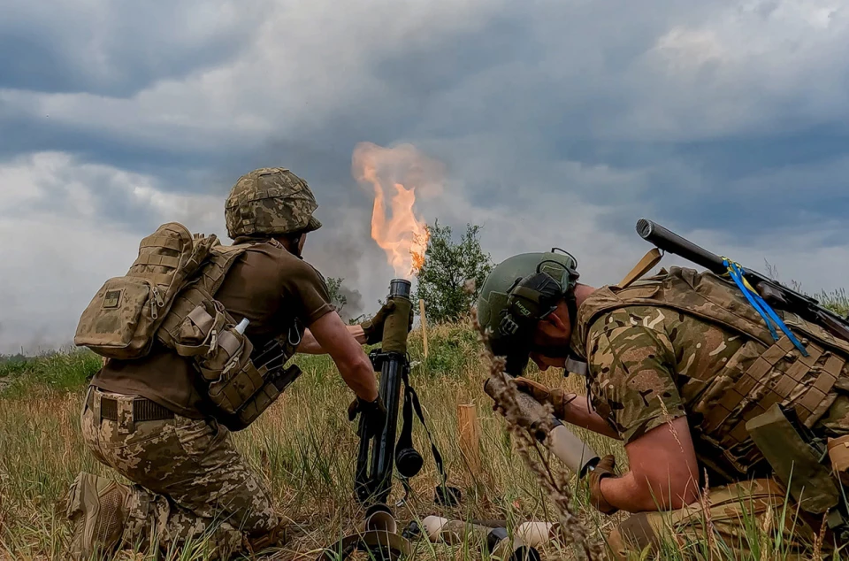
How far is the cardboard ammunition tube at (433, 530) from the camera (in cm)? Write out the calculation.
Edges: (421, 521), (448, 521)
True size ~ 13.9 cm
Size in pixels = 448 - 421 = 27 px
Focal length ~ 670 px
Depth = focal length * true size / size in pixels = 670 * 13.9 / 27 = 344.9 cm
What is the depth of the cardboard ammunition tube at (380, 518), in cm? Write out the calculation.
Edges: (365, 522), (396, 522)
True size ~ 15.4 cm
Size in pixels = 396 - 365 = 31 px
Depth = focal length * true size / size in pixels = 670 * 15.4 / 31 = 332.8 cm
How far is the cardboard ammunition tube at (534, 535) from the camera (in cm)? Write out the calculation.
Edges: (515, 534), (559, 533)
True size ~ 19.6 cm
Size in pixels = sqrt((559 - 515)**2 + (534 - 533)**2) = 44 px
Depth = focal length * true size / size in pixels = 670 * 19.6 / 44 = 298.5 cm
